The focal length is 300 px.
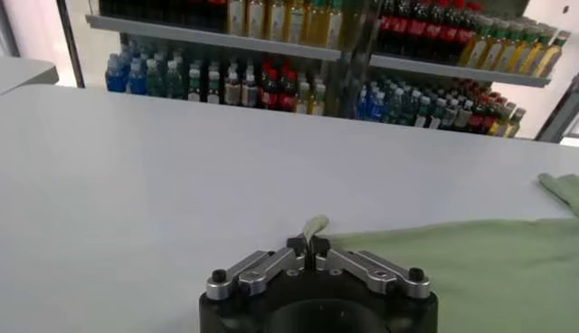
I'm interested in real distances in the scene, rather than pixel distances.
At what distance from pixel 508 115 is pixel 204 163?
154.1cm

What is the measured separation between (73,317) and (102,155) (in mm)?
157

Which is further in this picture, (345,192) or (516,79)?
(516,79)

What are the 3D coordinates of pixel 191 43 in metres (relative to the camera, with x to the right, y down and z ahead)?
(-0.414, -0.515, 1.214)

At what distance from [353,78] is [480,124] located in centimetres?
71.6

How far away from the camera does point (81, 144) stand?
28.0 cm

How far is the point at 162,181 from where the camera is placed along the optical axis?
10.13 inches

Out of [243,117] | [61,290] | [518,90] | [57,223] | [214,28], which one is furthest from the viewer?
[518,90]

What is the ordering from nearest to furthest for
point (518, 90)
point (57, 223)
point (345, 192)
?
1. point (57, 223)
2. point (345, 192)
3. point (518, 90)

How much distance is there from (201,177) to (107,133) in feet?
0.390

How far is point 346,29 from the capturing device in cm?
107.6

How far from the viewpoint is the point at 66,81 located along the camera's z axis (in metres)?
1.585

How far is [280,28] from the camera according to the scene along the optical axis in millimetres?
1056

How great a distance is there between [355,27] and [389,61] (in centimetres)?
21.5

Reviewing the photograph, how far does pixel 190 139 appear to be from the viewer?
1.048ft

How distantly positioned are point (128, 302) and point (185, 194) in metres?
0.098

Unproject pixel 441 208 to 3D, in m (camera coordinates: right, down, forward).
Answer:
(0.150, 0.039, 0.298)

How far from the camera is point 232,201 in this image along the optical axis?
9.94 inches

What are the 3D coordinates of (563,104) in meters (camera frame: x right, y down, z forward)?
(1.104, -0.264, 1.199)

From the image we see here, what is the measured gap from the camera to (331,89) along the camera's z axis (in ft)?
3.957

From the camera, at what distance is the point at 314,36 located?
1.098 m

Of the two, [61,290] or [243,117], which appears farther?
[243,117]

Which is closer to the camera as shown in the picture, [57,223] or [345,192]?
[57,223]
